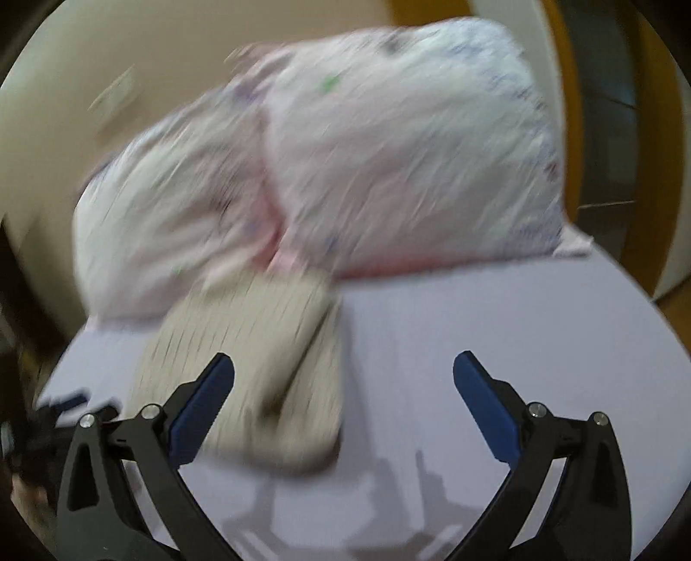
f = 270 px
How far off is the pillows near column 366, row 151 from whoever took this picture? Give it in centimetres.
28.1 cm
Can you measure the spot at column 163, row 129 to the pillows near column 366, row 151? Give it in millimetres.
344 mm
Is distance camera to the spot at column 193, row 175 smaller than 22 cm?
no
